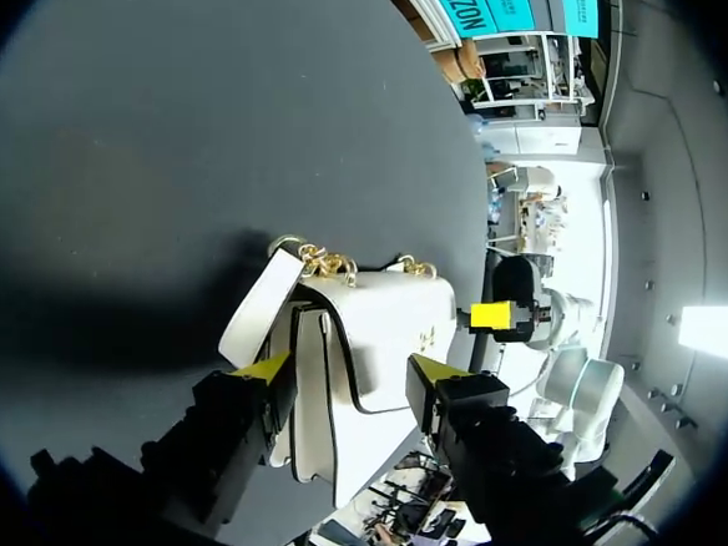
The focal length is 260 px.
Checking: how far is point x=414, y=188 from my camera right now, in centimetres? approx. 28.2 cm
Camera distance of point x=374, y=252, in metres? approx. 0.226 m
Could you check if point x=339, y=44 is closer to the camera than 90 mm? no
